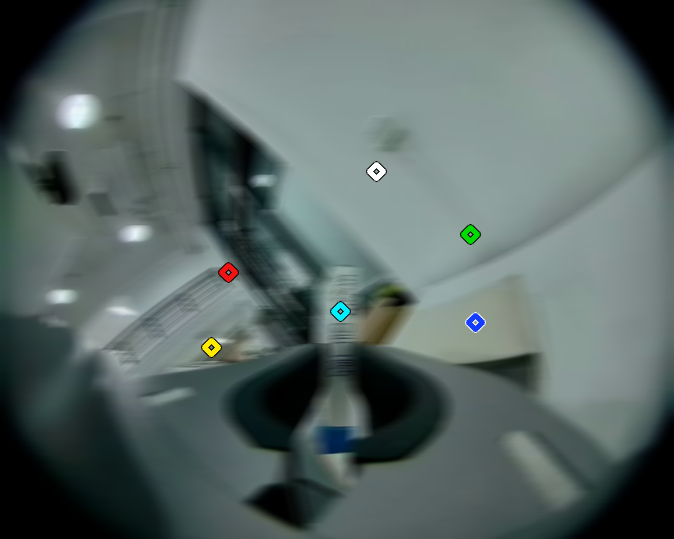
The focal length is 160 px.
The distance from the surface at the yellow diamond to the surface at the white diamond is 605.4 cm.
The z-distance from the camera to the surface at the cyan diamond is 10.7 cm.
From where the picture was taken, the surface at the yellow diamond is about 389.0 cm away.
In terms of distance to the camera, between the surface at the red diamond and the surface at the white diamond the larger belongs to the surface at the red diamond.
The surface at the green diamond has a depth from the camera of 39.0 cm.
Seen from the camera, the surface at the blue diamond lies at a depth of 18.8 cm.
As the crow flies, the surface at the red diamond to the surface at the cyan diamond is 418.7 cm.
